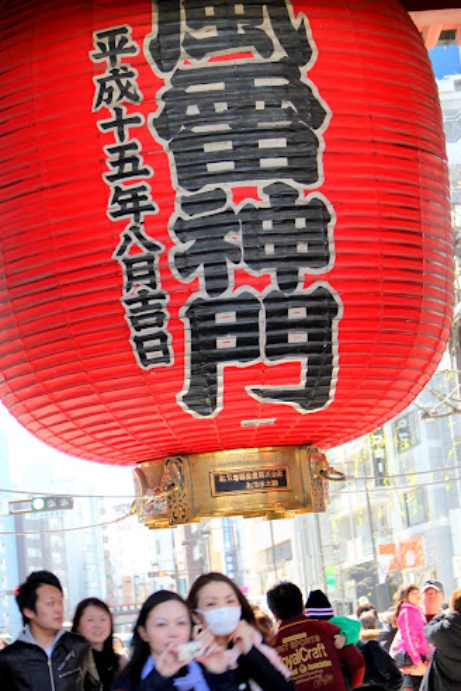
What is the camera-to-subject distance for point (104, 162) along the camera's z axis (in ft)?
14.3

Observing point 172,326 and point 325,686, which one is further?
point 325,686

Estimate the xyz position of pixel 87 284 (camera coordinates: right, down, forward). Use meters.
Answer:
(-0.51, -0.22, 4.44)

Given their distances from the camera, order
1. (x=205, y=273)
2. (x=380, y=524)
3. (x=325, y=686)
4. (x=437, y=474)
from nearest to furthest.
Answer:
(x=205, y=273) → (x=325, y=686) → (x=437, y=474) → (x=380, y=524)

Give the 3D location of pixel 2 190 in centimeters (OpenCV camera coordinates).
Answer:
(-85, -58, 463)

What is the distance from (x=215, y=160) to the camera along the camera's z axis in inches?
170

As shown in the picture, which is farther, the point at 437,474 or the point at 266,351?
the point at 437,474

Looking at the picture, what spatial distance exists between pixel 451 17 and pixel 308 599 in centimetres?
302

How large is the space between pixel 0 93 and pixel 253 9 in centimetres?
100

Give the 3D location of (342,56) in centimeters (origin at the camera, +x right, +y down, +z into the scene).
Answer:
(41, -105, 457)

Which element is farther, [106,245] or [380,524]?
[380,524]

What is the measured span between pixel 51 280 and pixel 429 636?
13.3 ft

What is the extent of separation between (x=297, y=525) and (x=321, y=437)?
1603 inches

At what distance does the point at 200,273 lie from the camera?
14.1 ft

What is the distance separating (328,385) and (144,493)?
3.23 feet

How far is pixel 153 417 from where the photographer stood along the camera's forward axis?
4621 mm

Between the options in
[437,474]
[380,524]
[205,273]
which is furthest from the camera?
[380,524]

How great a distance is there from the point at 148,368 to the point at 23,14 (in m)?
1.52

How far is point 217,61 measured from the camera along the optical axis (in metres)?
4.41

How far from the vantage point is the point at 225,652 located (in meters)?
3.66

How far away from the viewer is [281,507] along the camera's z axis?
16.1ft

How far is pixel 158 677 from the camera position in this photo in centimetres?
349

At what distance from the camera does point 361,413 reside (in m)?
4.97
